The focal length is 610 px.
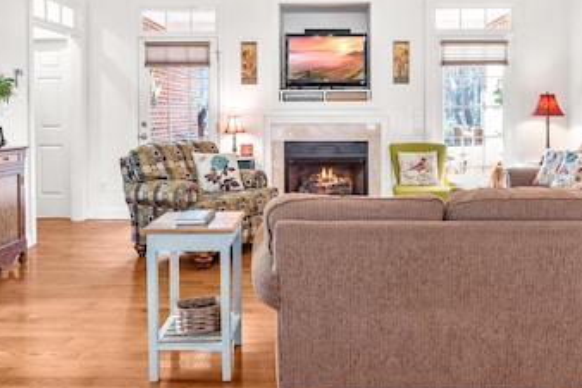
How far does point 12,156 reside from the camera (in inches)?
191

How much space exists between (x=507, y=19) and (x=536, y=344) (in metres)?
5.15

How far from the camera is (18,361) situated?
3132mm

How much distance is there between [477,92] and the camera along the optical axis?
262 inches

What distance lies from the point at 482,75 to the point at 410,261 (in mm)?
4963

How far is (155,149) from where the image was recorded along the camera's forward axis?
5474 millimetres

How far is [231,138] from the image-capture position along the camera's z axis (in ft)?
22.0

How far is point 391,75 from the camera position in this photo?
6631 millimetres

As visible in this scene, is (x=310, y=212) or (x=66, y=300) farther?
(x=66, y=300)

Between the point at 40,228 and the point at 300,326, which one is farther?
the point at 40,228

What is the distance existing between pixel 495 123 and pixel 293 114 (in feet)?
7.38

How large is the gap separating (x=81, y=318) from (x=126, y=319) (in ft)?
0.89

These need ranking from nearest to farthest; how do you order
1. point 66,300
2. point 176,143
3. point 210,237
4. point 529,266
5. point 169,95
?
1. point 529,266
2. point 210,237
3. point 66,300
4. point 176,143
5. point 169,95

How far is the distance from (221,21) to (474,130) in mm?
3052

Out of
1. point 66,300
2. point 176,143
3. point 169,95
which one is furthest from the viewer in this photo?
point 169,95

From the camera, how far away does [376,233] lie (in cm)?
223

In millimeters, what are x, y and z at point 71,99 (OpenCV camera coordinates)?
(-2384, -1043, 6714)

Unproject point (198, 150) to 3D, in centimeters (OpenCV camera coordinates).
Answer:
(-88, -42, 593)

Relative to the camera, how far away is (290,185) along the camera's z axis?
22.6 ft

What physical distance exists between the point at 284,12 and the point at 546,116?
311 cm

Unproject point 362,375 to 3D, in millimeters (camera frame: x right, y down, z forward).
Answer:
(271, 671, 2379)

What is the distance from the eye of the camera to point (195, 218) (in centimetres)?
294

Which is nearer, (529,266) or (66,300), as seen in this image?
(529,266)
